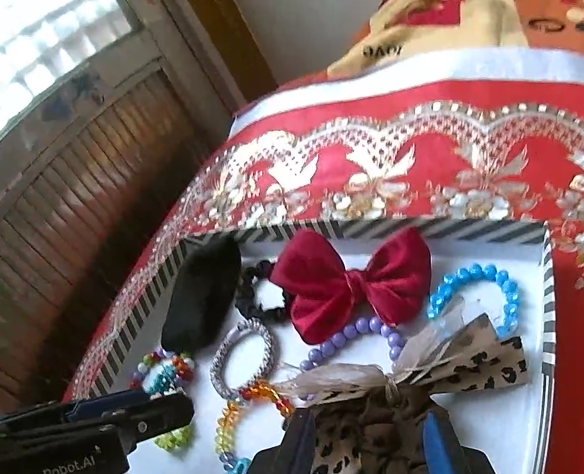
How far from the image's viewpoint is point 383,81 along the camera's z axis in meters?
0.405

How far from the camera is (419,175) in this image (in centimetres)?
32.3

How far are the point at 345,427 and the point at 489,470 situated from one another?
111mm

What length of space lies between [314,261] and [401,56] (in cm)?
32.2

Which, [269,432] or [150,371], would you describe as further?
[150,371]

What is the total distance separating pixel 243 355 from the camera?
0.257 m

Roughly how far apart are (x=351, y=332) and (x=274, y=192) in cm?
23.8

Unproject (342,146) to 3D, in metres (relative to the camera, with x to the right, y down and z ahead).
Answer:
(0.051, -0.100, 0.387)

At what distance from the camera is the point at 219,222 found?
1.426 ft

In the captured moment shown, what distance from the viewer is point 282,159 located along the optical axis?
435 millimetres

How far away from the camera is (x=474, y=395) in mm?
159

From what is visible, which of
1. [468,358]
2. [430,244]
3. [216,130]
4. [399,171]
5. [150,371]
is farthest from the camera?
[216,130]

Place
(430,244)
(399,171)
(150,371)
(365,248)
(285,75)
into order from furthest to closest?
(285,75) > (399,171) > (150,371) > (365,248) > (430,244)

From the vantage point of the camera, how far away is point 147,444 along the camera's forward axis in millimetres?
240

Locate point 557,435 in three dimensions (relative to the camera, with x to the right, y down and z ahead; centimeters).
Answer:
(13.0, 9.2, 12.2)

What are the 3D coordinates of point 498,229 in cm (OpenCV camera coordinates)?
(12.6, -1.0, 20.0)

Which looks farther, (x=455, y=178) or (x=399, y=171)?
(x=399, y=171)

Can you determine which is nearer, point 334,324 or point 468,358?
point 468,358

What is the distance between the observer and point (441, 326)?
0.169 meters

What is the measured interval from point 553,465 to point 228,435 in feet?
0.647

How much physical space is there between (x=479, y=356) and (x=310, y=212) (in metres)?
0.238

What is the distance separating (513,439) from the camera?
13.1cm

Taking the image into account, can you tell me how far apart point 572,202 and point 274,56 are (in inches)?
29.56
